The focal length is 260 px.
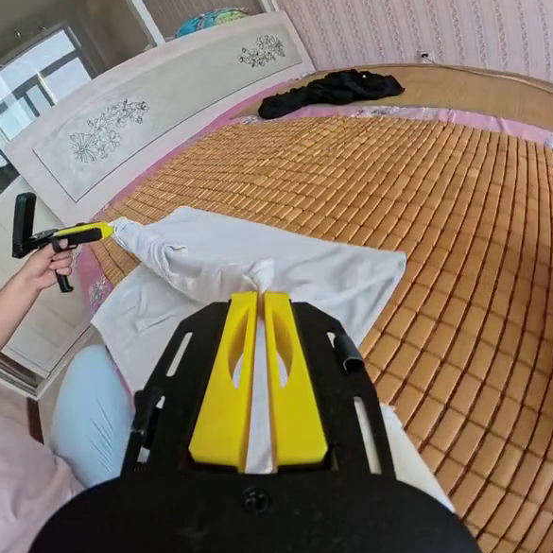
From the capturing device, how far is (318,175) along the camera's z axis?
1.817 feet

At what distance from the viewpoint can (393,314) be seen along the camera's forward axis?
0.959ft

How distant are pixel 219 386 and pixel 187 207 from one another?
65.3cm

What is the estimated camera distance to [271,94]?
52.38 inches

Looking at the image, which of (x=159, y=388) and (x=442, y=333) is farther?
(x=442, y=333)

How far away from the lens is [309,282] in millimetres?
351

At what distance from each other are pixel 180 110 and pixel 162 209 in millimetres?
787

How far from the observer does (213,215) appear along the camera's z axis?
0.57 m

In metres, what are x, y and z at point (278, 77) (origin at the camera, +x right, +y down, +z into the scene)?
(0.032, -1.257, 1.429)

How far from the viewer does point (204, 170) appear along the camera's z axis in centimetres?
81.3

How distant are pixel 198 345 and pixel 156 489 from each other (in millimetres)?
49

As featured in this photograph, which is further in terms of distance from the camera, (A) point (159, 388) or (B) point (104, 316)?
(B) point (104, 316)

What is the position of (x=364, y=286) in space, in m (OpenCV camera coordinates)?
(0.110, 0.012, 0.322)

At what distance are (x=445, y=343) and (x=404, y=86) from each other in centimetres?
111.4

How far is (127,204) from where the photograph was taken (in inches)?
35.87

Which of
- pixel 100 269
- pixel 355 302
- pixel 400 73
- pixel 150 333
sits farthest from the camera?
pixel 400 73

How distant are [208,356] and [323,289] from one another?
10.55 inches

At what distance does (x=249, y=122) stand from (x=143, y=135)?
506 millimetres

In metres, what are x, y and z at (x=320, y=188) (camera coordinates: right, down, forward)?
(0.090, -0.175, 0.514)

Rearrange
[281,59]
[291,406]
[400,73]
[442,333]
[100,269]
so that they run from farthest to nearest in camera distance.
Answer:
1. [281,59]
2. [400,73]
3. [100,269]
4. [442,333]
5. [291,406]

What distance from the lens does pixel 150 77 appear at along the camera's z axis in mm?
991

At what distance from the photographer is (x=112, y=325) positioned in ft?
1.48

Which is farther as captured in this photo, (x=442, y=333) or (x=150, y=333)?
(x=150, y=333)
